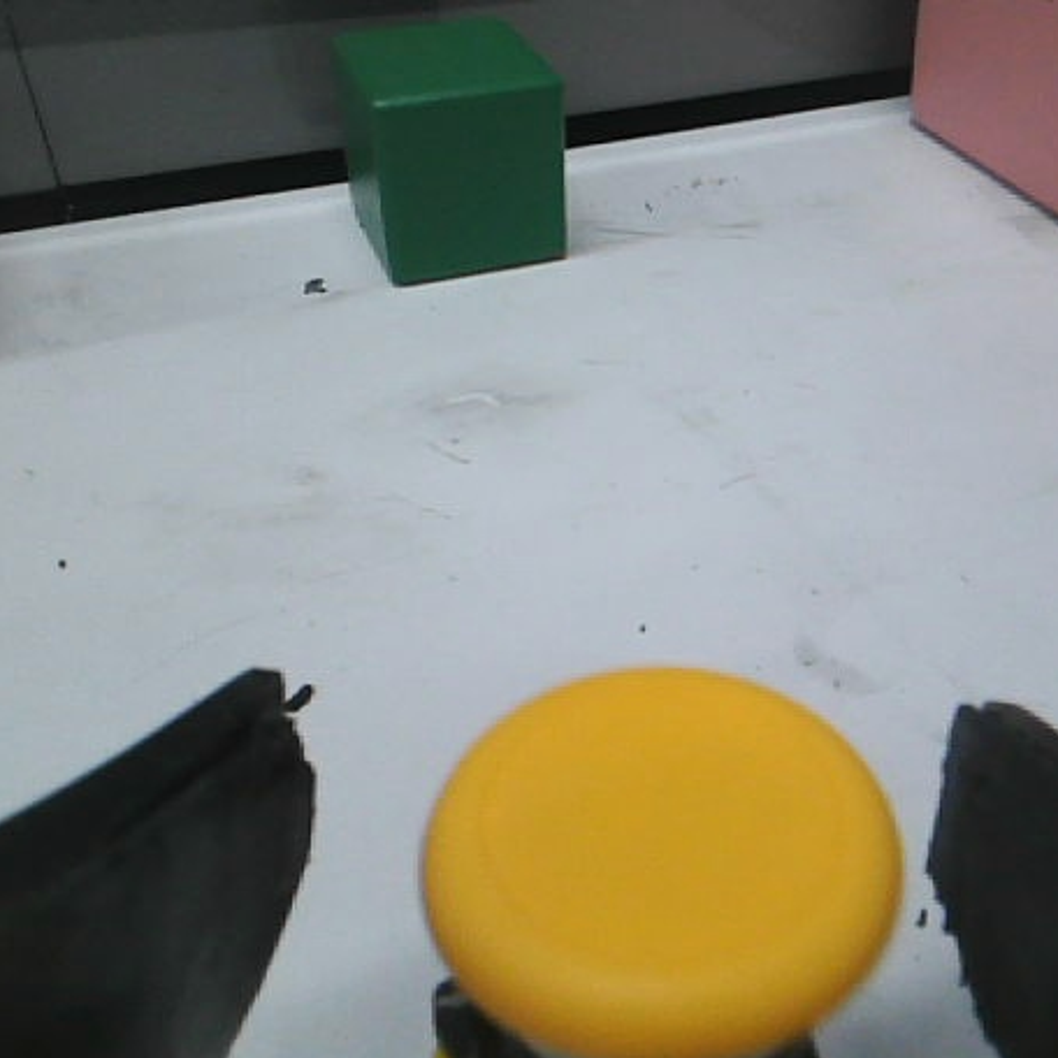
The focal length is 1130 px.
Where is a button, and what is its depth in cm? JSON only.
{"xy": [662, 871], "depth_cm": 9.3}
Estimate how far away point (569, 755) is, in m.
0.10
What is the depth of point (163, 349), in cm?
27.2
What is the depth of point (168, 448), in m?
0.24
